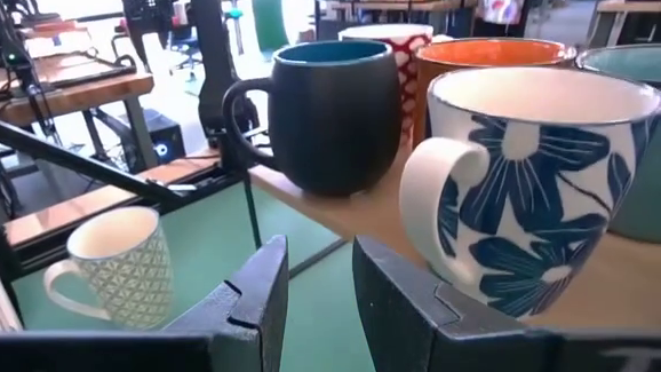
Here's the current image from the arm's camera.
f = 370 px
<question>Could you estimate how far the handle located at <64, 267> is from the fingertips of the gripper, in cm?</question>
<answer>It measures 30.6cm.</answer>
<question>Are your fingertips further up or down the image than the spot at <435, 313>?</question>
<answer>The fingertips are further up in the image.</answer>
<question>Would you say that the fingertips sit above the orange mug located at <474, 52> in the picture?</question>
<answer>No.</answer>
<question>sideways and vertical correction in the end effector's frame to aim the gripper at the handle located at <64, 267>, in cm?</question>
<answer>It's 21.2cm left and 12.0cm down.</answer>
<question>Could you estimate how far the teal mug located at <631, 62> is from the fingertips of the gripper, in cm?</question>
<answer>It measures 29.2cm.</answer>
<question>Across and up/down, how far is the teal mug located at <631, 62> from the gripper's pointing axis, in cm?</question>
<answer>Move 22.7cm right and 5.1cm up.</answer>
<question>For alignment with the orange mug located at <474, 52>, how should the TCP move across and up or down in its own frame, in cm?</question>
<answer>It's 15.0cm right and 5.8cm up.</answer>
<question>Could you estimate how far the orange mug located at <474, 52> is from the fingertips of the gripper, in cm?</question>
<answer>It measures 30.0cm.</answer>
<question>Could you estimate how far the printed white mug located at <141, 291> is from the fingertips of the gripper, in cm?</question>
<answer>It measures 29.7cm.</answer>
